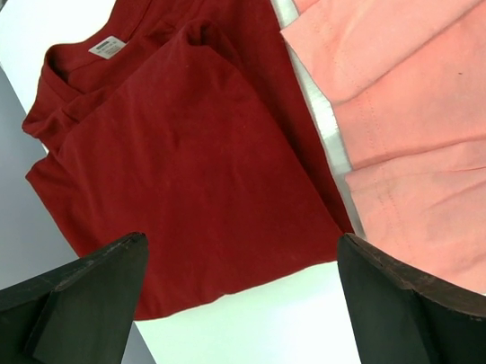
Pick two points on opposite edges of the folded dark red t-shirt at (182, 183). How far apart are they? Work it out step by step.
Real size ~ 25.3 cm
Endpoints: (116, 1), (222, 294)
Size in pixels = sqrt((222 - 116)**2 + (294 - 1)**2) = 312 px
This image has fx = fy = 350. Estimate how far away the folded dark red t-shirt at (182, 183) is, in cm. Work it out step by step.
Distance from the camera = focal length * real size / size in pixels = 350 * 25.3 / 312 = 28.4 cm
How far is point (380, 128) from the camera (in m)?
0.22
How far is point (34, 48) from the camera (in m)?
0.35
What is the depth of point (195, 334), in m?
0.36
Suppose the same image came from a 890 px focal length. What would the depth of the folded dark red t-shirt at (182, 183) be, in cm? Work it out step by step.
Distance from the camera = focal length * real size / size in pixels = 890 * 25.3 / 312 = 72.2 cm
